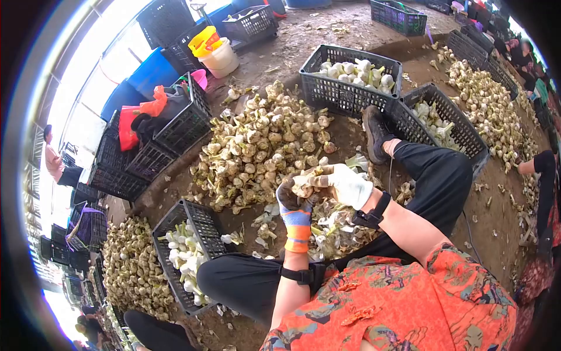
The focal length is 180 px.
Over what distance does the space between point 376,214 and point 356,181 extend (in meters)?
0.08

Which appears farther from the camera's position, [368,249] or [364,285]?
[368,249]

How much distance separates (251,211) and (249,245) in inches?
6.10

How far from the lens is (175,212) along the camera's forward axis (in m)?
0.63

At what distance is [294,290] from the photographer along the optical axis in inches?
13.62

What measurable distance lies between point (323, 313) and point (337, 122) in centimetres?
79.0

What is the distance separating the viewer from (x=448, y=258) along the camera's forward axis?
0.594 ft

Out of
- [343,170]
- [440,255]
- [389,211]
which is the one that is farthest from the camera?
[343,170]

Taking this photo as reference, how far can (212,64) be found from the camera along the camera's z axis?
0.87 meters

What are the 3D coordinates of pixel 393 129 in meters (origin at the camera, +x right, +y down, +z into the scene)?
(0.442, -0.244, 0.723)

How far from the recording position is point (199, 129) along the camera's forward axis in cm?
81.5

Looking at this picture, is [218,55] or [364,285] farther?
[218,55]

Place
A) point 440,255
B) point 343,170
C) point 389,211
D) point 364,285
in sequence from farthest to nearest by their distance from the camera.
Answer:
point 343,170 > point 389,211 > point 364,285 > point 440,255

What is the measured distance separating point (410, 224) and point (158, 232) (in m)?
0.95

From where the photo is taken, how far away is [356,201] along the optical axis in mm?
354

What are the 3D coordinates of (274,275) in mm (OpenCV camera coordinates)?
(-62, 247, 436)

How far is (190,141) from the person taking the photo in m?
0.91

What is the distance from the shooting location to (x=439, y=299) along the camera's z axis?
133 millimetres

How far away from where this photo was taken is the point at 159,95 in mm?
647

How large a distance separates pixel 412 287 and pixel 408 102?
73.7cm

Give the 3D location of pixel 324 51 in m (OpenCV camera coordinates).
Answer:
(0.138, -0.684, 0.750)

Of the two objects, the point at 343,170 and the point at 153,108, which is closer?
the point at 343,170

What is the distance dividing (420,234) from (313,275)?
261 mm
